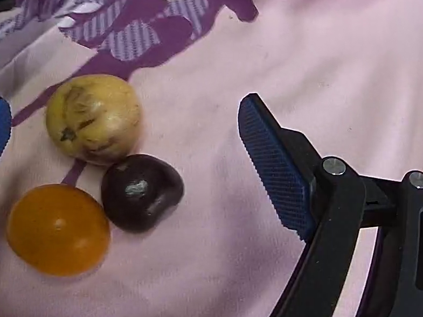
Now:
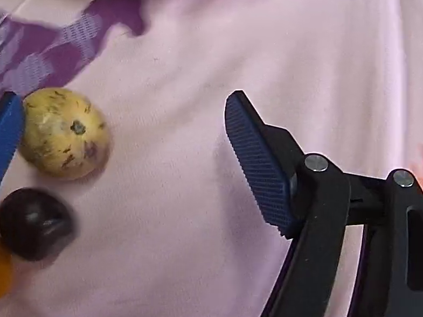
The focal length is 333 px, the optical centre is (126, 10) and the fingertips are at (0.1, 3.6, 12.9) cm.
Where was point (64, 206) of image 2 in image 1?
[177, 175]
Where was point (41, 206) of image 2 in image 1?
[154, 174]
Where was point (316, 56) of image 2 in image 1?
[397, 72]
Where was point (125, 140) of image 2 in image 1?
[226, 120]
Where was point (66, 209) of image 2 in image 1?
[178, 178]
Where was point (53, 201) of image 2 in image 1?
[168, 168]
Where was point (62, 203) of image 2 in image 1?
[171, 174]
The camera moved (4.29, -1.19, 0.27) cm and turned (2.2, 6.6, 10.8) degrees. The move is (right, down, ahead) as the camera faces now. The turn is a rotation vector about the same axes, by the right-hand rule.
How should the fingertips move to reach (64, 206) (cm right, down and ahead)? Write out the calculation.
Same point in image 1: (177, 175)
Lens distortion: too large to triangulate
Estimated depth ~ 11.4 cm
Right of the camera ~ -2.5 cm
Down from the camera ~ 7.8 cm
Offset = (right, down, depth) - fingertips = (-2.5, 7.8, 11.4) - (0.1, 3.6, 12.9) = (-2.6, 4.2, -1.5) cm
Between the fingers? no
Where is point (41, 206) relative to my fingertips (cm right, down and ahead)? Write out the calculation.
Same point in image 1: (154, 174)
Lens distortion: too large to triangulate
Estimated depth ~ 10.9 cm
Right of the camera ~ -3.3 cm
Down from the camera ~ 7.6 cm
Offset = (right, down, depth) - fingertips = (-3.3, 7.6, 10.9) - (0.1, 3.6, 12.9) = (-3.4, 4.0, -2.0) cm
Between the fingers? no
